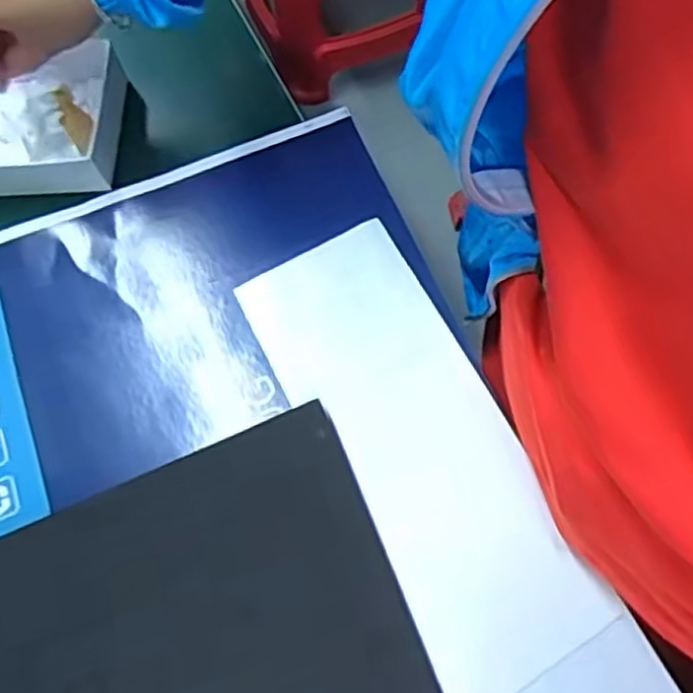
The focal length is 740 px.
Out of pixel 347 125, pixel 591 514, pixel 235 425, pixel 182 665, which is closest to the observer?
pixel 591 514

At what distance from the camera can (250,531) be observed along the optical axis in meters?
0.388

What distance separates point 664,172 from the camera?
171 mm

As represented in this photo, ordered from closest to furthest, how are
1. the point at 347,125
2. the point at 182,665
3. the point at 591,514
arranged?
the point at 591,514 < the point at 182,665 < the point at 347,125

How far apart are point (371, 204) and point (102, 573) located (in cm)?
24.4

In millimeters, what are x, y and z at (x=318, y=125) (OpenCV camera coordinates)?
(-18, -148, 480)

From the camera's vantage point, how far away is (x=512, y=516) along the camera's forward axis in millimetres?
401

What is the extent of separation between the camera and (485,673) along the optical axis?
0.378m

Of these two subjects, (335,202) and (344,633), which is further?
(335,202)

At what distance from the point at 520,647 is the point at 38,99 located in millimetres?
433

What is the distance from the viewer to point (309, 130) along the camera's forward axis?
0.480 metres

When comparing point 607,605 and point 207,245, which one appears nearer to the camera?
point 607,605

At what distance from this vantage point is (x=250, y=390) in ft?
1.403

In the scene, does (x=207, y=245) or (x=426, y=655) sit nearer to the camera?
(x=426, y=655)

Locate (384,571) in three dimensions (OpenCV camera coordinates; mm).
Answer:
(21, 108, 387)

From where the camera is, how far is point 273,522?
0.390 m

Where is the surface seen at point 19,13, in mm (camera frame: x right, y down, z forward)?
(-167, -171, 373)

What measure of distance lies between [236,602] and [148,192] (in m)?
0.247

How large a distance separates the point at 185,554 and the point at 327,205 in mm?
213

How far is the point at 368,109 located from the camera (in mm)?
1334

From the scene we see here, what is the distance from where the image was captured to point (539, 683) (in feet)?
1.224

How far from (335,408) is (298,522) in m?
0.065

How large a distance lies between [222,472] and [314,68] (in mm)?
1015
